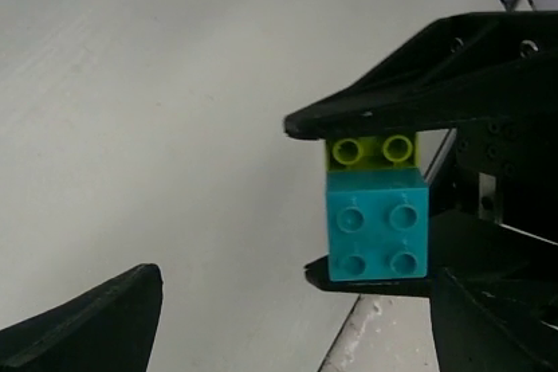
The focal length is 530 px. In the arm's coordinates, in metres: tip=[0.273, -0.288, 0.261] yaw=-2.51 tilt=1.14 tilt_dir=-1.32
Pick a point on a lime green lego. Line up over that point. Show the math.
Lime green lego: pixel (372, 152)
Spot straight below the gripper: (66, 277)
Error right in the picture: about 0.030 m
Error up in the picture: about 0.040 m
Picture right, in the arm's axes = (cos(yaw), sin(yaw)) = (cos(-2.51), sin(-2.51)) = (-0.807, -0.590)
Picture up, in the arm's axes = (-sin(yaw), cos(yaw)) = (0.590, -0.807)
Move = error right * picture right + error up * picture up = 0.030 * (-0.807, -0.590) + 0.040 * (0.590, -0.807) = (-0.001, -0.050) m
New position = tip + move = (0.273, -0.288) + (-0.001, -0.050) = (0.272, -0.338) m
Length of the move = sqrt((-0.001)^2 + (-0.050)^2) = 0.050 m
Lined up to begin with (within 0.02 m)? 0.050 >= 0.02, so no
